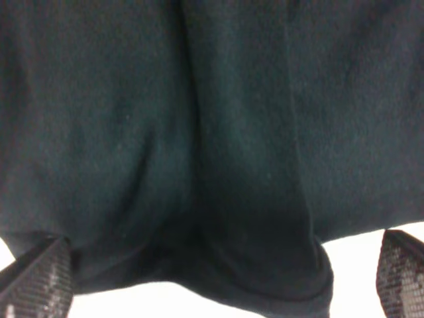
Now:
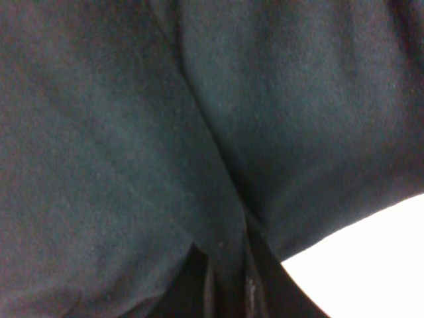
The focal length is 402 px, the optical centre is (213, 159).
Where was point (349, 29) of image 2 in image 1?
out of view
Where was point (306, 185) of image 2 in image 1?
[343, 179]
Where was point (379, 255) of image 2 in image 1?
[371, 267]
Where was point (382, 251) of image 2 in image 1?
[374, 264]
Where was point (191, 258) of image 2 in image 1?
on the gripper
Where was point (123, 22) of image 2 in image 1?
out of view
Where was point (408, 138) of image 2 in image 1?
out of view
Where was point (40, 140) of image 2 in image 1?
[142, 51]
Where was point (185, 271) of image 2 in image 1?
on the gripper
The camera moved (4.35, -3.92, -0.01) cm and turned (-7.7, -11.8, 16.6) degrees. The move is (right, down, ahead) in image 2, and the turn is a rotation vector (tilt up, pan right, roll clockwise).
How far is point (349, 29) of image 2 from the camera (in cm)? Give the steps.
In image 1: out of view, so can't triangulate
Depth by eye ≈ 11.3 cm
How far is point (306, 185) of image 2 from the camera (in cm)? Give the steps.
In image 1: (343, 179)
Lens distortion: small
Without the rotation = (343, 179) rotated by (7.7, 11.8, -16.6) degrees = (435, 70)
Shift in x = 435 - 306 = 129 px
Pixels from centre = 435 - 213 = 222 px
Depth = (focal length * move right - pixels from centre * move ahead) / shift = (402 * 4.35 - 222 * (-0.01)) / 129 = (1748.7 - (-2.22)) / 129 = 1750.92 / 129 = 13.6 cm
